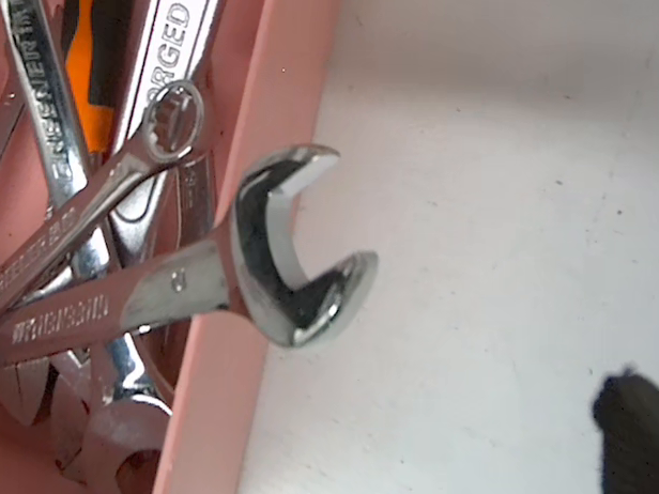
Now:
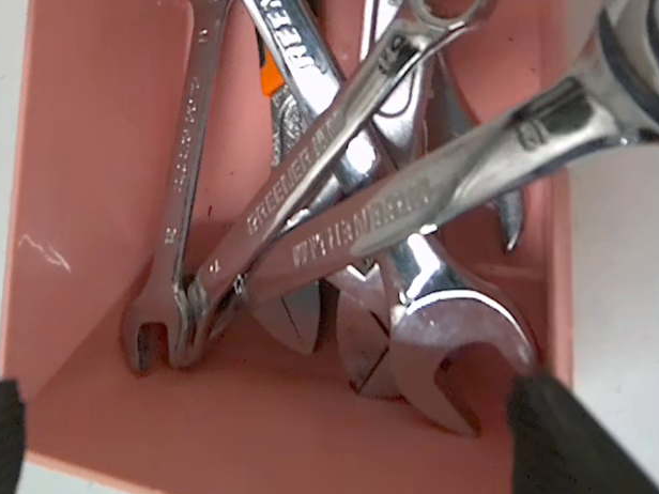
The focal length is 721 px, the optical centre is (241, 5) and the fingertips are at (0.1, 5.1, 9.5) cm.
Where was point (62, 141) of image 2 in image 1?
out of view
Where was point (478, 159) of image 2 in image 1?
[142, 288]
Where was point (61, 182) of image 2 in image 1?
out of view
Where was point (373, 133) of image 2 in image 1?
[108, 232]
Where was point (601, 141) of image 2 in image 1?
[215, 303]
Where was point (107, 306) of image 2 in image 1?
out of view
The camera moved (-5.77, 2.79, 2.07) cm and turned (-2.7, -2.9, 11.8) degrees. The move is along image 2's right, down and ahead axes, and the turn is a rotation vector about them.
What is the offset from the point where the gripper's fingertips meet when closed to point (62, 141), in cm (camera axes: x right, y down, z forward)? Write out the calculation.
In image 1: out of view, so can't triangulate
Depth by eye ≈ 24.3 cm
Right of the camera ≈ -6.0 cm
Down from the camera ≈ 4.3 cm
Offset = (right, down, depth) - fingertips = (-6.0, 4.3, 24.3) - (0.1, 5.1, 9.5) = (-6.1, -0.8, 14.8) cm
Would the fingertips close on that exact spot? no
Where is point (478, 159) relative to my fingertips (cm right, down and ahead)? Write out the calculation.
In image 1: (142, 288)
Lens distortion: small
Corrected for the turn = (142, 288) rotated by (2.7, 2.9, -11.8) degrees = (235, 259)
Disparity in x = 235 - 478 = -243 px
Pixels from centre = 235 - 241 = -6 px
Depth = (focal length * move right - pixels from centre * move ahead) / disparity = (721 * (-5.77) - (-6) * 2.07) / (-243) = (-4160.17 - (-12.42)) / (-243) = -4147.75 / (-243) = 17.1 cm
Right of the camera ≈ 5.6 cm
Down from the camera ≈ 3.4 cm
Offset = (right, down, depth) - fingertips = (5.6, 3.4, 17.1) - (0.1, 5.1, 9.5) = (5.5, -1.7, 7.6) cm
Would the fingertips close on that exact spot? no
